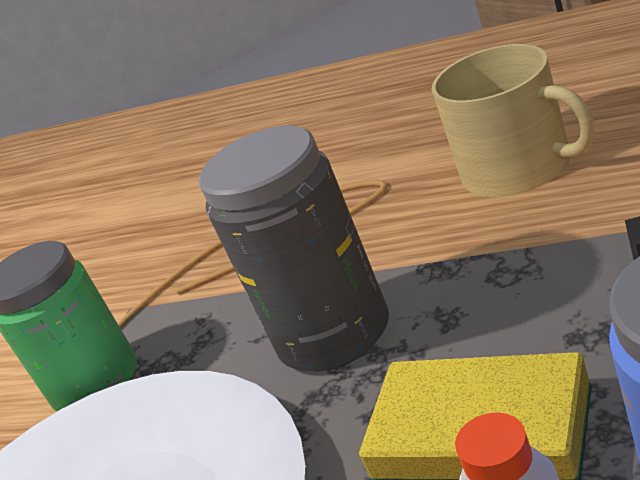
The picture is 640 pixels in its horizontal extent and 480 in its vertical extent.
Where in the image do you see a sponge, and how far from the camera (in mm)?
(468, 391), 522 mm

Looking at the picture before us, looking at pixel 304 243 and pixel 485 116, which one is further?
pixel 485 116

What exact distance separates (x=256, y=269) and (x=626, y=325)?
0.891 ft

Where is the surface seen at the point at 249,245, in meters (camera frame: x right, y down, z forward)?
(-0.042, 0.003, 0.569)

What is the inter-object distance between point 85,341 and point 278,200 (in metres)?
0.19

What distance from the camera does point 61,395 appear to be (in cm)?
66.7

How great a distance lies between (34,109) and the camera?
142.36 inches

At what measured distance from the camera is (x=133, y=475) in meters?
0.60

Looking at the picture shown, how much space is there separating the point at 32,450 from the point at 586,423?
1.191ft

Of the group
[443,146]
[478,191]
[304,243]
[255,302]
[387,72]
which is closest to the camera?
[304,243]

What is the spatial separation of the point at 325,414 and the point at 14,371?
30.6 centimetres

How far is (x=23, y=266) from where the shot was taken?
2.142 feet

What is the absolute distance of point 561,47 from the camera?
0.90m

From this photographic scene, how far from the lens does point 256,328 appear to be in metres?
0.69

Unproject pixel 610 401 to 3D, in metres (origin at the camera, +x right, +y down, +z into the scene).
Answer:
(0.159, 0.088, 0.517)

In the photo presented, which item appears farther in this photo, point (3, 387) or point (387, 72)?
point (387, 72)

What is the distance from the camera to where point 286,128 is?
1.962 feet

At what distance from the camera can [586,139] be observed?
0.68 metres
